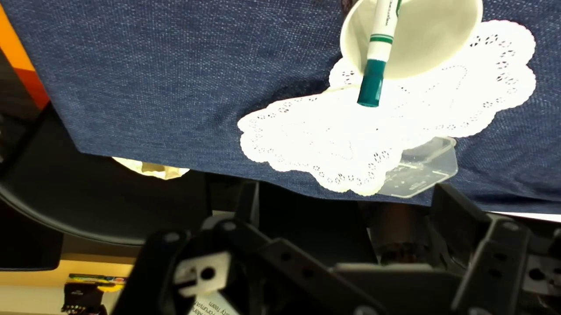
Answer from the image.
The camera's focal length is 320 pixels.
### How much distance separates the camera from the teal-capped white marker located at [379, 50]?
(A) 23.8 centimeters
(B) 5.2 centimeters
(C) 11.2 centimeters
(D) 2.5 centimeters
(A) 23.8 centimeters

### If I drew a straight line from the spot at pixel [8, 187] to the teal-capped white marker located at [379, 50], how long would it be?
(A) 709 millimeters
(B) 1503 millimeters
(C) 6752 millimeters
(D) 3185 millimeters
(A) 709 millimeters

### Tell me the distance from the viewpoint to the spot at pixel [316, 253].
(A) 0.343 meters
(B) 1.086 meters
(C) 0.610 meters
(B) 1.086 meters

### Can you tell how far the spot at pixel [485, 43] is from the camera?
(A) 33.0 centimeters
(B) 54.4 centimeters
(A) 33.0 centimeters

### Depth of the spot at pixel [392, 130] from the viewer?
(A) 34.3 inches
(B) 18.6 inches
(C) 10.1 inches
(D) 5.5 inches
(B) 18.6 inches

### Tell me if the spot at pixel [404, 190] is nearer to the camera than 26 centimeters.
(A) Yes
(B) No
(B) No

